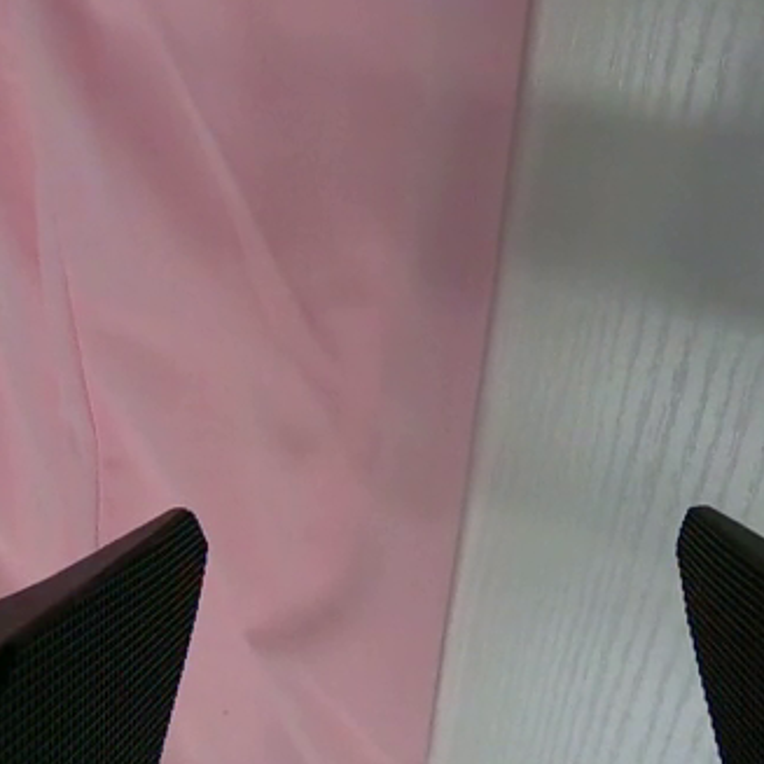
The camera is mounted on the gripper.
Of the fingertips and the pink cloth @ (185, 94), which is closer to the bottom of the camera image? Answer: the fingertips
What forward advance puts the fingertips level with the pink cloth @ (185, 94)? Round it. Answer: 12 cm
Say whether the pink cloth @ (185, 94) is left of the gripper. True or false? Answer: true
